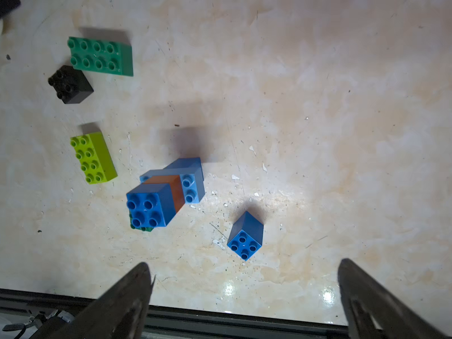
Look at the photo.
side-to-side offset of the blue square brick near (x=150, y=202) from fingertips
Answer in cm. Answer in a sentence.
The lateral offset of the blue square brick near (x=150, y=202) from the gripper fingertips is 7.8 cm to the left.
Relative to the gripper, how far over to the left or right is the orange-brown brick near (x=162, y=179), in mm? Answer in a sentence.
The side offset from the fingertips to the orange-brown brick near (x=162, y=179) works out to 82 mm to the left.
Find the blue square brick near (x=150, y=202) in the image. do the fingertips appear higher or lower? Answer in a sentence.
In the image, the fingertips appear lower than the blue square brick near (x=150, y=202).
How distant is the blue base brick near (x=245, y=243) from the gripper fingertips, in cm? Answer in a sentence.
From the end effector fingertips to the blue base brick near (x=245, y=243) it is 14.1 cm.
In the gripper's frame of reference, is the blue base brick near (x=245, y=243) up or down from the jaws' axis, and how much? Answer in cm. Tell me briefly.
The gripper should go 9.6 cm down.
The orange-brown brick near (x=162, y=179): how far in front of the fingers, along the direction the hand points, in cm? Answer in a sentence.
Moving straight along its axis, the tool tip reaches the level of the orange-brown brick near (x=162, y=179) after 9.8 cm.
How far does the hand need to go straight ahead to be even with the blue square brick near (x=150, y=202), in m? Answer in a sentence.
The fingertips would draw even with the blue square brick near (x=150, y=202) after a forward move of 0.064 m.
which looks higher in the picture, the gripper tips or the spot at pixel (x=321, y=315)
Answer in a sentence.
The gripper tips are higher in the picture.
